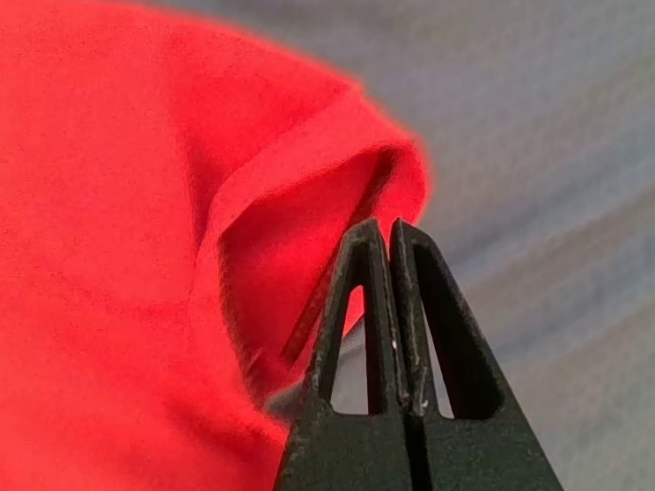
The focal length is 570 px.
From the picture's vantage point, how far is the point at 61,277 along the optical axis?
148 mm

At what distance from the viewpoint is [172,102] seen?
0.151m

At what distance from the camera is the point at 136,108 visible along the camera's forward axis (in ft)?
0.478

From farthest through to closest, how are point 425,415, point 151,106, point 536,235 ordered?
point 536,235
point 151,106
point 425,415

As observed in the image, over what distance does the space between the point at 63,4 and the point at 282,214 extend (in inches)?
3.07

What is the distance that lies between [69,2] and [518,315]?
0.567 ft

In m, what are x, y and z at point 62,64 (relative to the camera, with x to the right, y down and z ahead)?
(-0.066, -0.045, 0.141)

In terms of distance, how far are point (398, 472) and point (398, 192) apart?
10.1 centimetres

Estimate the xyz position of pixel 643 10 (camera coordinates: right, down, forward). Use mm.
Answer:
(113, -84, 198)

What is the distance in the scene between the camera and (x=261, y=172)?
15.9cm

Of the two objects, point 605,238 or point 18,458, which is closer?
point 18,458

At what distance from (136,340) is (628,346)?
0.182 metres

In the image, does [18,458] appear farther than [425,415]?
Yes

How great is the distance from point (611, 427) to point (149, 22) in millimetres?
222

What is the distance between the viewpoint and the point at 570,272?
0.206 m

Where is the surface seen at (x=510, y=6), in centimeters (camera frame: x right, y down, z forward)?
(6.2, -8.1, 18.8)

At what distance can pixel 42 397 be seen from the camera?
5.99 inches

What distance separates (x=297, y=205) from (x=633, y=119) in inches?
5.12

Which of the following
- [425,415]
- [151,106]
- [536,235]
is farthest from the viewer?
[536,235]

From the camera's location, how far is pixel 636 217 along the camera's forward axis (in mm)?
208

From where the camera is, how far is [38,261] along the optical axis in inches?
5.72

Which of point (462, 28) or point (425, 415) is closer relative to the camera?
point (425, 415)

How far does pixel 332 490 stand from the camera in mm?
72
